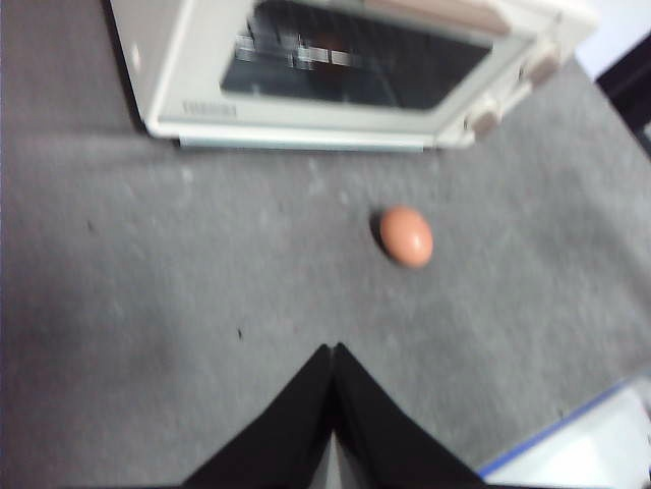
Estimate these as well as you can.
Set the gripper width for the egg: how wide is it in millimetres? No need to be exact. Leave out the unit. 50
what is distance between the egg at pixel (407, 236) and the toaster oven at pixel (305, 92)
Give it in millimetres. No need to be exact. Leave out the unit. 156
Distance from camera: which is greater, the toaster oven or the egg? egg
